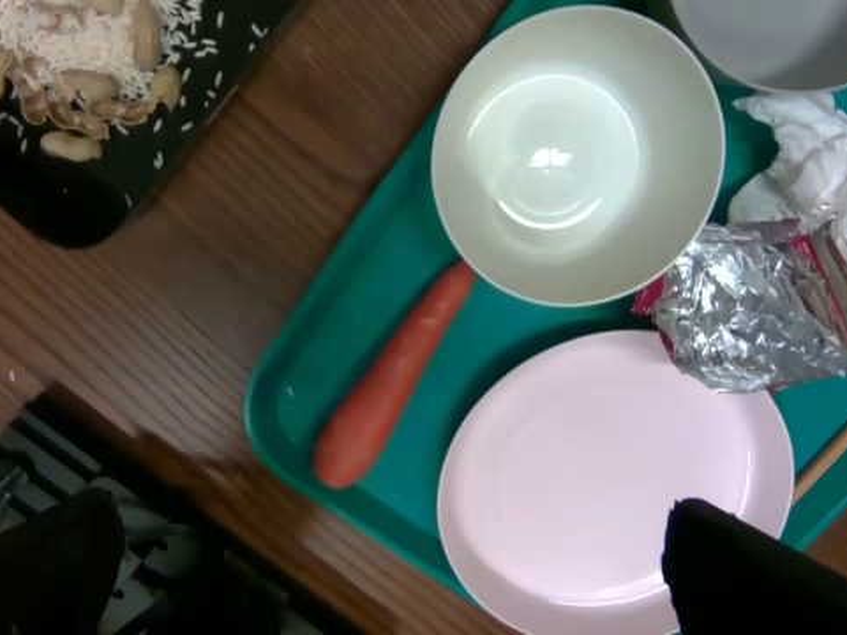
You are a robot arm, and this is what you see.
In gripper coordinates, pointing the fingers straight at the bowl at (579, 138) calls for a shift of 9 centimeters right and 3 centimeters up.
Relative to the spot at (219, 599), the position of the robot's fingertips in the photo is higher.
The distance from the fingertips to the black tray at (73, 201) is 26 centimeters.
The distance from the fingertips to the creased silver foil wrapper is 22 centimeters.
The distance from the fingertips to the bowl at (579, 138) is 23 centimeters.
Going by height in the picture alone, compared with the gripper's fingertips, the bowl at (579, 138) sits higher.
